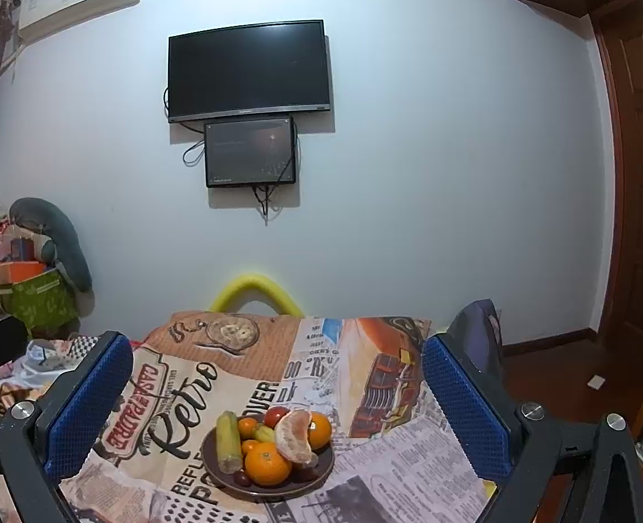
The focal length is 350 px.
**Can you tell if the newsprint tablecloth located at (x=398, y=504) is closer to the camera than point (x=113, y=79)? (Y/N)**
Y.

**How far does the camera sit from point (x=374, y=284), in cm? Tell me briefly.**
Point (x=374, y=284) sits 162.4 cm from the camera.

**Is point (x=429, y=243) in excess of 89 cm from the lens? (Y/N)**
Y.

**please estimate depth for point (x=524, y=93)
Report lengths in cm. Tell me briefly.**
Seen from the camera, point (x=524, y=93) lies at a depth of 144.1 cm.

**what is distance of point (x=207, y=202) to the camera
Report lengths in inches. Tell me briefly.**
Point (x=207, y=202) appears at a camera distance of 59.5 in.

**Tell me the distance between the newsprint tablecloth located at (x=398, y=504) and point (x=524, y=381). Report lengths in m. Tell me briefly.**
Going straight from the newsprint tablecloth located at (x=398, y=504) to point (x=524, y=381) covers 1.527 m.

